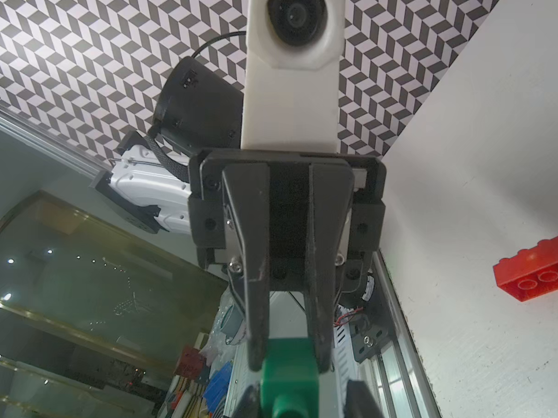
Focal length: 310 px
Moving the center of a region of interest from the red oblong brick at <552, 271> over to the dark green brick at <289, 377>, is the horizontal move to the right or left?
Left.
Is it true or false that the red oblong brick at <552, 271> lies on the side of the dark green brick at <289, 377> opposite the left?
True.
